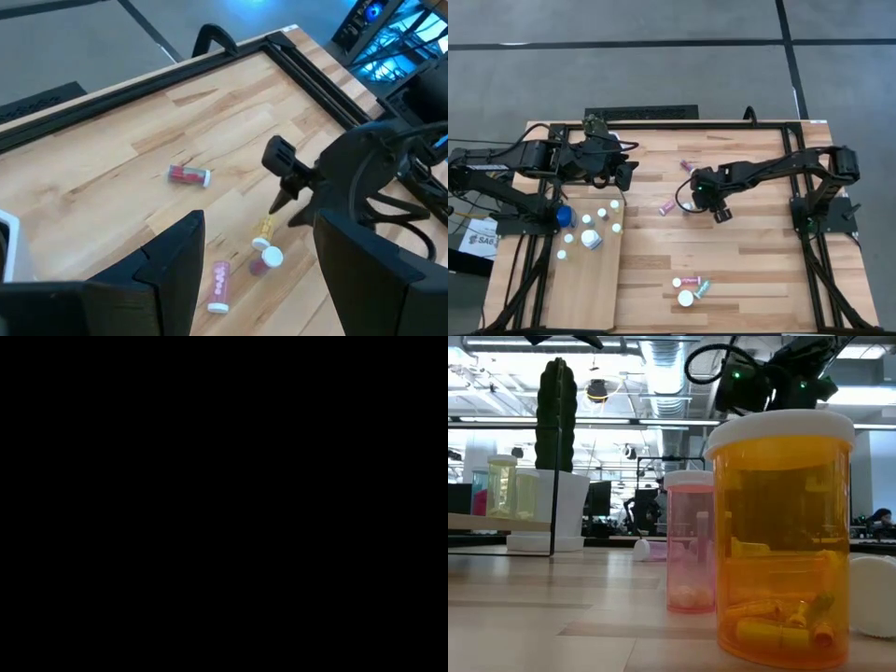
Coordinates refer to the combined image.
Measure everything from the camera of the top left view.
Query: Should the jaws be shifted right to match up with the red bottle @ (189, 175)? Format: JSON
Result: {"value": false}
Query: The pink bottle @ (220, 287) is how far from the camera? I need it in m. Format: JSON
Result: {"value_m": 0.404}
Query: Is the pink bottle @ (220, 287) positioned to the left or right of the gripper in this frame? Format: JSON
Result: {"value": "left"}
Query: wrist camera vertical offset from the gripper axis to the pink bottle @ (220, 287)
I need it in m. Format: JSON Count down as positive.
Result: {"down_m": 0.228}
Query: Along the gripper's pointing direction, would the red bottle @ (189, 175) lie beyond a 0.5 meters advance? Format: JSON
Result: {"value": false}
